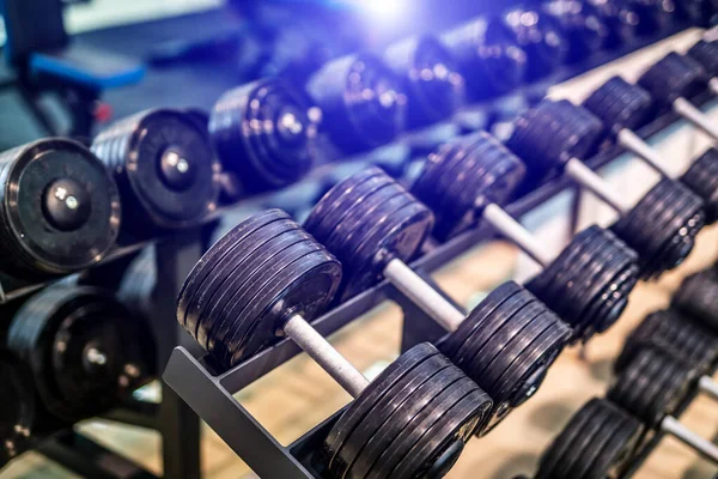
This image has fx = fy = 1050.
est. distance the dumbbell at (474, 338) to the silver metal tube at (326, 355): 0.6 feet.
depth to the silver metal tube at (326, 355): 3.9 feet.
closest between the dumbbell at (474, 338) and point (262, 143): The dumbbell at (474, 338).
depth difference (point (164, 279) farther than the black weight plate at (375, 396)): 1.2 feet.
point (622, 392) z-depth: 5.0 feet.
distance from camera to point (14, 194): 4.1 feet.
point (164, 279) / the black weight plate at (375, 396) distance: 1.6 feet.
